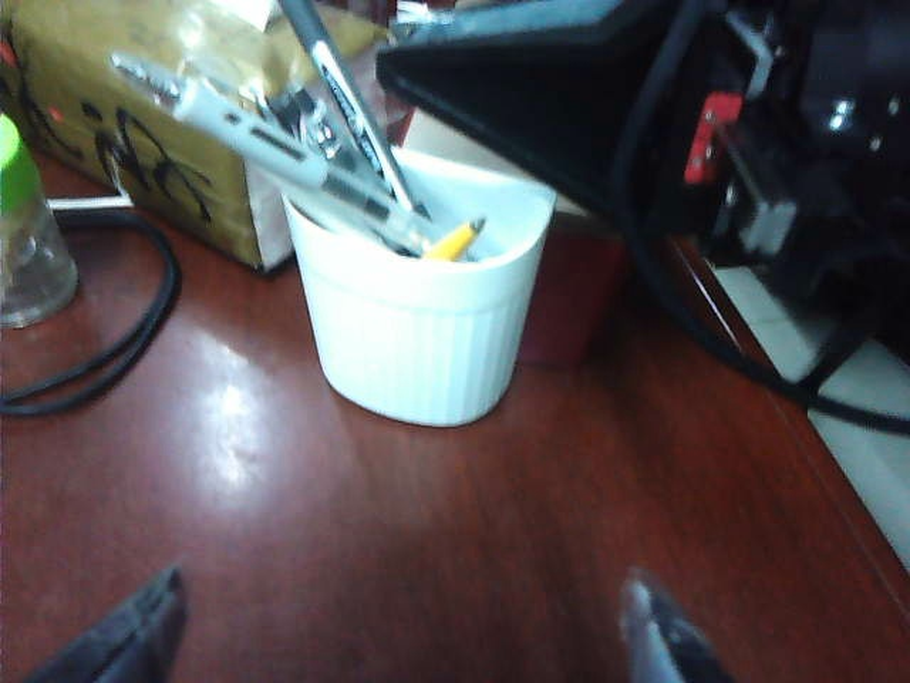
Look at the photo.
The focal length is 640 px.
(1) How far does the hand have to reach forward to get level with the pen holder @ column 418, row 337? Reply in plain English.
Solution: Along the gripper's pointing direction, the pen holder @ column 418, row 337 lies ahead of the fingertips by 128 mm.
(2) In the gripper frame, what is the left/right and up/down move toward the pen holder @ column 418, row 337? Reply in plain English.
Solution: In the gripper frame, pointing the fingers straight at the pen holder @ column 418, row 337 calls for a shift of 8 mm to the left and 25 mm down.
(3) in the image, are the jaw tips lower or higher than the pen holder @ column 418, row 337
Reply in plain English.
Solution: In the image, the jaw tips appear lower than the pen holder @ column 418, row 337.
